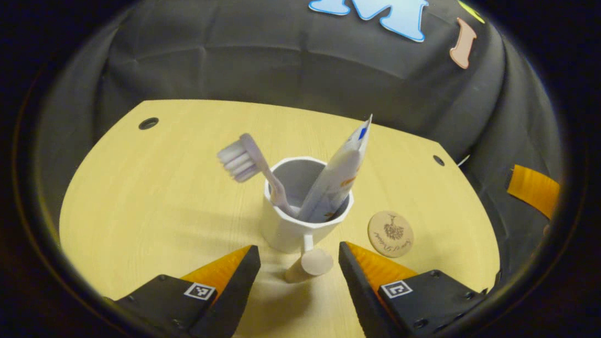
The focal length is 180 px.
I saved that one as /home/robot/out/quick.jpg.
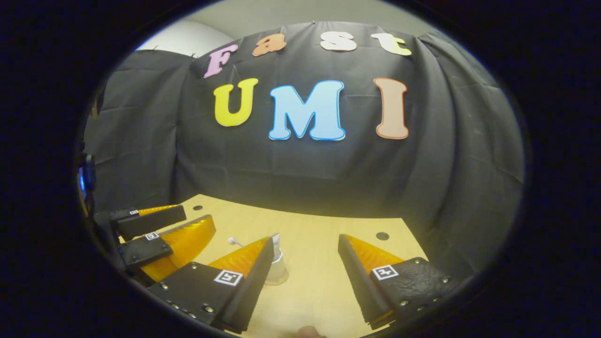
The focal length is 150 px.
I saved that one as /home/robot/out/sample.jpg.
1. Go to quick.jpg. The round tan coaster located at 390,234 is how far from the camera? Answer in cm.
Roughly 23.9 cm from the viewpoint.
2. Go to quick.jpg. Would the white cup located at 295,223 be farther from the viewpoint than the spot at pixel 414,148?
Nope
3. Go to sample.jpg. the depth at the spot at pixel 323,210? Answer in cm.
I'd say 67.5 cm.
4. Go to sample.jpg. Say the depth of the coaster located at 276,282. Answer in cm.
It's 27.4 cm away.
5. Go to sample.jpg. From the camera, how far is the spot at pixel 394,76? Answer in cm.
Approximately 44.9 cm.
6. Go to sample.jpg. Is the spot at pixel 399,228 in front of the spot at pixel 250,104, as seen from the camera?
Yep
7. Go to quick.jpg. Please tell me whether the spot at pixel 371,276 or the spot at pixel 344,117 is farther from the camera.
Looks like the spot at pixel 344,117.
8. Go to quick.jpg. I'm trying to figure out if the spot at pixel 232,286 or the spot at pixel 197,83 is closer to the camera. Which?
The closer one is the spot at pixel 232,286.
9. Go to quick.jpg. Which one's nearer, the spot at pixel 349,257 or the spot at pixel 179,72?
The spot at pixel 349,257 is closer to the camera.
